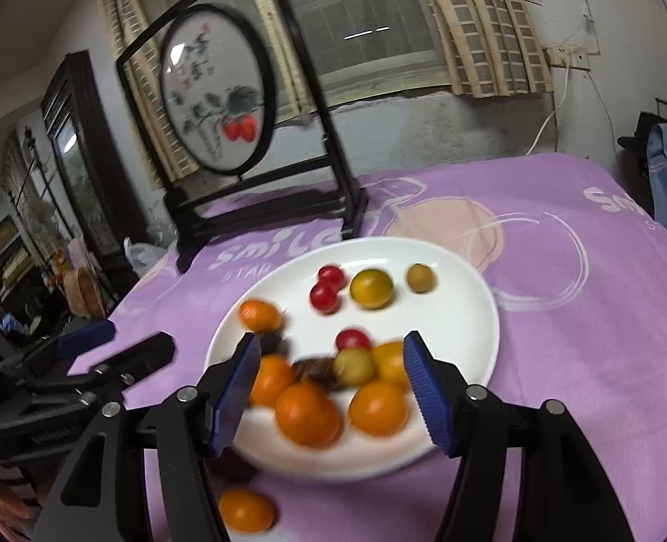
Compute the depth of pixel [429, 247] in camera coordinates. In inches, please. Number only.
10.7
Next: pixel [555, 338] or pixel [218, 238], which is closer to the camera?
pixel [555, 338]
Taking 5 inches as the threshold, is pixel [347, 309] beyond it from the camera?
yes
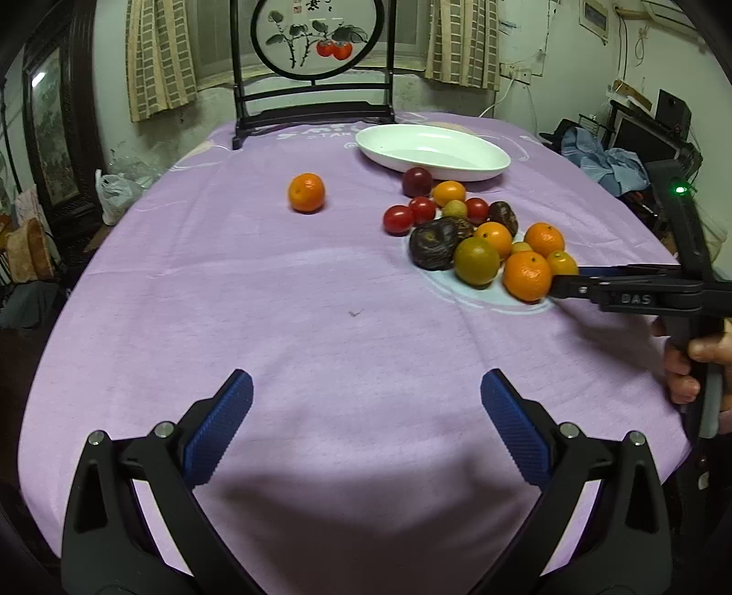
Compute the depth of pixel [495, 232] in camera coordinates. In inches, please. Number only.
8.9
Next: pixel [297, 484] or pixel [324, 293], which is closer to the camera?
pixel [297, 484]
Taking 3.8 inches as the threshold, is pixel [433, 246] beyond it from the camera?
yes
